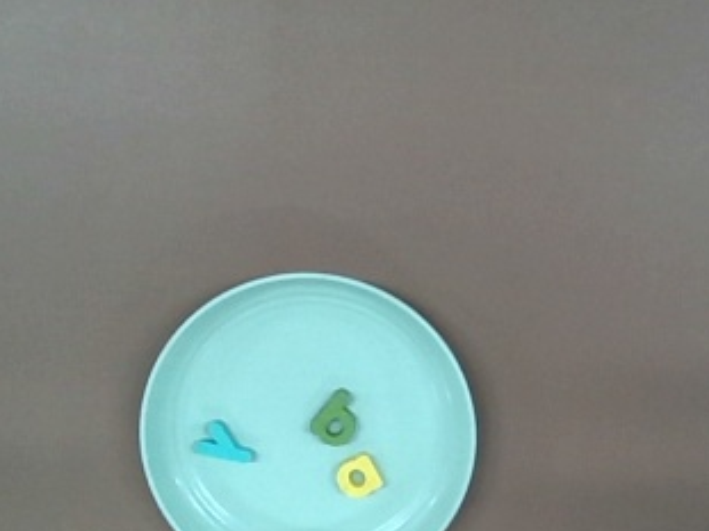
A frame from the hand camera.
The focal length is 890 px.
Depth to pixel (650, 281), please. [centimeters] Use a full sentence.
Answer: From the lens, pixel (650, 281) is about 51.8 centimeters away.
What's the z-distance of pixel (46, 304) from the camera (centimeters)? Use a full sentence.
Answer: From the viewpoint of this photo, pixel (46, 304) is 54.7 centimeters away.
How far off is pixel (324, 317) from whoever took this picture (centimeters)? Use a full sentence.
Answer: Pixel (324, 317) sits 52.9 centimeters from the camera.
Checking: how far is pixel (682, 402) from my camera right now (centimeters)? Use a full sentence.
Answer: The distance from the camera to pixel (682, 402) comes out to 52.4 centimeters.
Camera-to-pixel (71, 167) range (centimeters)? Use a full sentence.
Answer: The estimated depth of pixel (71, 167) from the camera is 53.7 centimeters.
